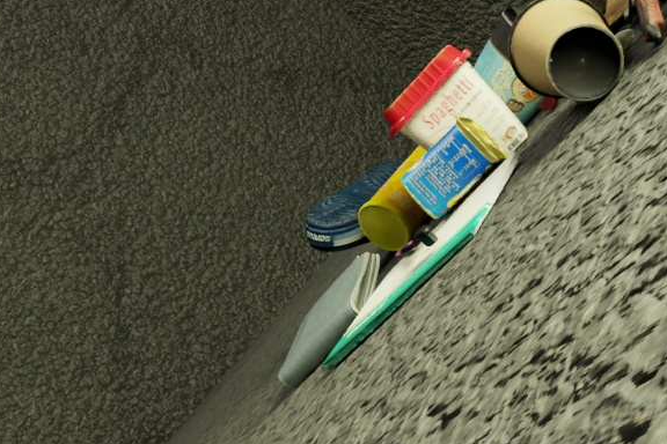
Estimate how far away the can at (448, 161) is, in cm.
101.2
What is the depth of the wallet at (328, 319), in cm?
108.9
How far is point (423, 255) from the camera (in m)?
0.938
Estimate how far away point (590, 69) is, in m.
1.004
